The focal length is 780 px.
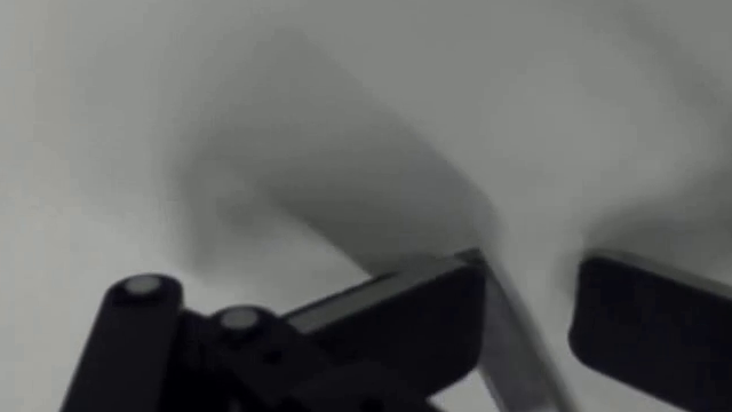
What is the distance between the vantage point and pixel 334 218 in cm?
13.8

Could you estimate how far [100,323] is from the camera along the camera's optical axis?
0.12 m

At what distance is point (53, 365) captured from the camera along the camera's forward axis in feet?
0.50

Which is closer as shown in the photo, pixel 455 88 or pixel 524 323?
pixel 455 88

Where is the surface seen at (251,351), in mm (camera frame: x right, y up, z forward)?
(-16, -20, 110)

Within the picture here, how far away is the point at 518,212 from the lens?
0.14m

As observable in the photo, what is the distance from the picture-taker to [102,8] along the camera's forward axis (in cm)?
11.8

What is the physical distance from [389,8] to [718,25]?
0.170 feet

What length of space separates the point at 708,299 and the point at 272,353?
7.1 centimetres

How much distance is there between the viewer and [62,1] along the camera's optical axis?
0.12m

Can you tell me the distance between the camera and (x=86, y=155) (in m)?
0.13

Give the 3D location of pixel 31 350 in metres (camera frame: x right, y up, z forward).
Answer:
(-0.064, -0.027, 0.151)

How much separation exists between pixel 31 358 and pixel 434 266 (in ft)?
0.26

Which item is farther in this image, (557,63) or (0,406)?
(0,406)

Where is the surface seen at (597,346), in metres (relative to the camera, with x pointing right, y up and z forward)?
(0.042, -0.025, 0.145)

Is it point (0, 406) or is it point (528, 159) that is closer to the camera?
point (528, 159)

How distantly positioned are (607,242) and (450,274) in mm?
31

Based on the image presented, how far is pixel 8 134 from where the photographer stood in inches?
5.05

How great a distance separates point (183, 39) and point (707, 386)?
10.3 centimetres

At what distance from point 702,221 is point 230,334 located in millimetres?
85

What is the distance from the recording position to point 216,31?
0.12 meters
